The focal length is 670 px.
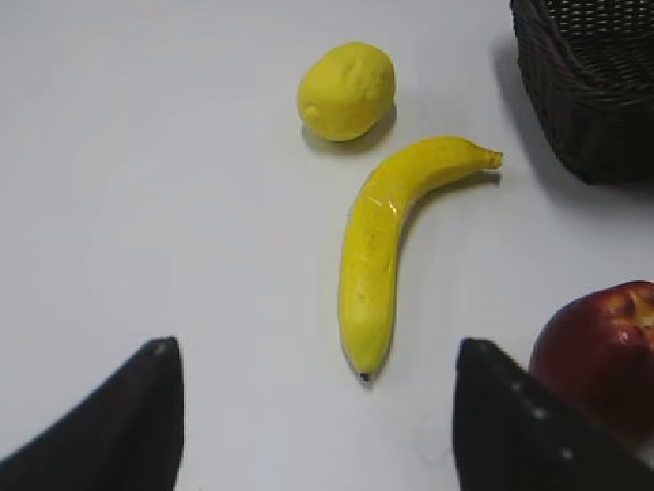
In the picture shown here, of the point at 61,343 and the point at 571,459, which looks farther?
the point at 61,343

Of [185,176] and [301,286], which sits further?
[185,176]

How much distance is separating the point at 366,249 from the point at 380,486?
12.3 cm

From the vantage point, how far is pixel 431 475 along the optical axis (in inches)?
13.20

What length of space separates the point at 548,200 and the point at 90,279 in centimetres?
29.4

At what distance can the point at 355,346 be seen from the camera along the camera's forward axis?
1.159 feet

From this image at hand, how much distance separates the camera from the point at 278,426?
0.350m

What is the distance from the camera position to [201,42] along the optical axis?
0.548 meters

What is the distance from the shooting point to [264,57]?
534 mm

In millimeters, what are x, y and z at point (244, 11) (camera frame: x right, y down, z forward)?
(-73, -205, 575)

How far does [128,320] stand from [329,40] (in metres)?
0.292

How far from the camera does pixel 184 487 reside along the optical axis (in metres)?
0.332

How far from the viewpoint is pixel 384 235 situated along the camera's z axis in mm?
388

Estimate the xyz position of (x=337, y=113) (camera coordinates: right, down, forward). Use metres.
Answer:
(0.007, -0.087, 0.438)

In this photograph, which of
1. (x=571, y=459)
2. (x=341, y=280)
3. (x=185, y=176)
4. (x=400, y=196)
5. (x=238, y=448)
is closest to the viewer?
(x=571, y=459)

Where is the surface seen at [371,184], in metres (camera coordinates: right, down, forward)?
(0.028, -0.038, 0.413)

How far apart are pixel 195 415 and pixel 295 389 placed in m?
0.054

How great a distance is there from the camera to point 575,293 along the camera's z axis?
0.397m

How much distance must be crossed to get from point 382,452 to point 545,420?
26.2 centimetres

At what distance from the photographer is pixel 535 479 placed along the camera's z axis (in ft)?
0.283

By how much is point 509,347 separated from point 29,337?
0.885ft

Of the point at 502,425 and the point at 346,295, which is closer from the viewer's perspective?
the point at 502,425

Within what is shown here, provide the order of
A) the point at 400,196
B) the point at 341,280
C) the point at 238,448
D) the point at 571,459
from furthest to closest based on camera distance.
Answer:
the point at 400,196
the point at 341,280
the point at 238,448
the point at 571,459
